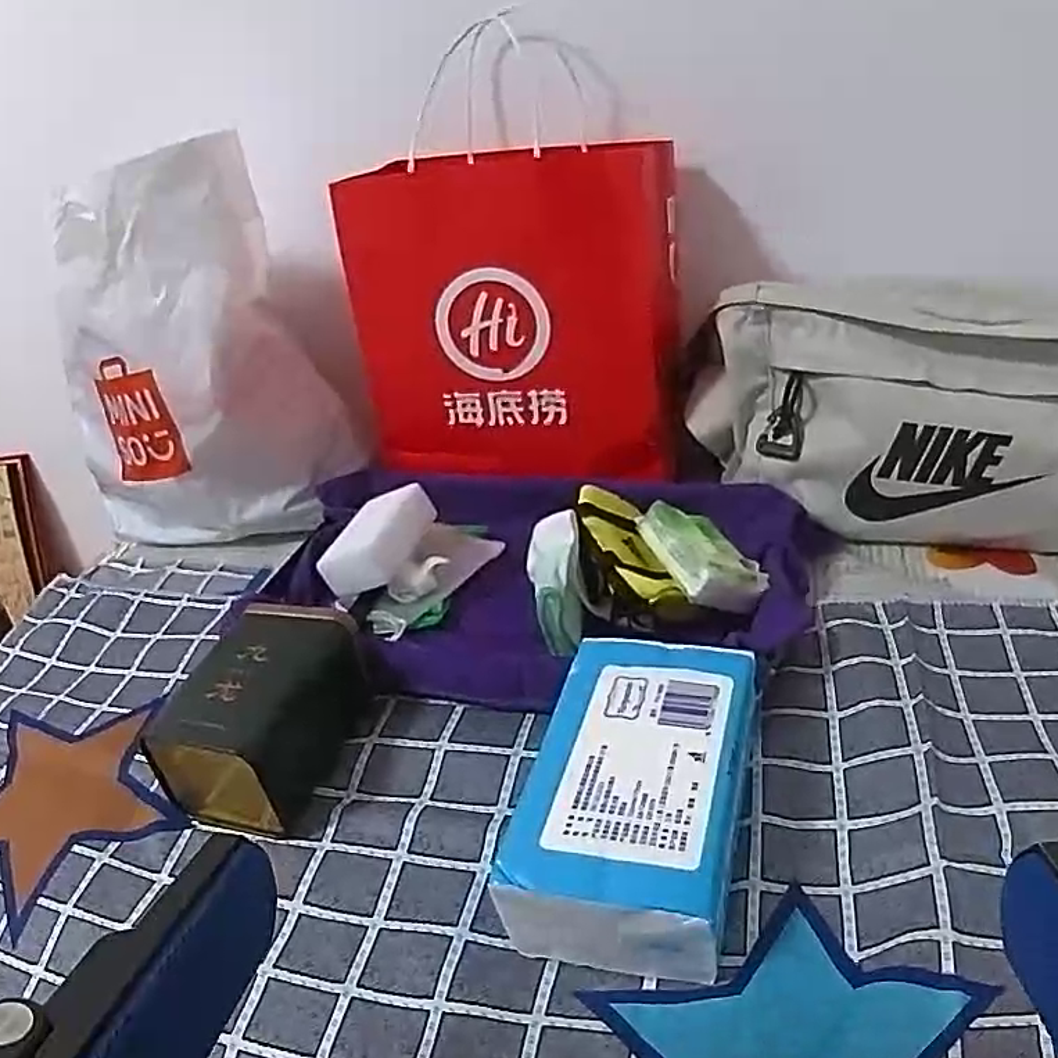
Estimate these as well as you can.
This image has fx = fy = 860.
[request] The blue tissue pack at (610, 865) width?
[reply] 8.9 cm
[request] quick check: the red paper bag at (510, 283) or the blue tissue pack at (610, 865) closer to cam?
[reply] the blue tissue pack
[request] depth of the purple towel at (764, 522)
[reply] 58.3 cm
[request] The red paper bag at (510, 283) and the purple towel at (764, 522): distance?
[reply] 24.4 cm
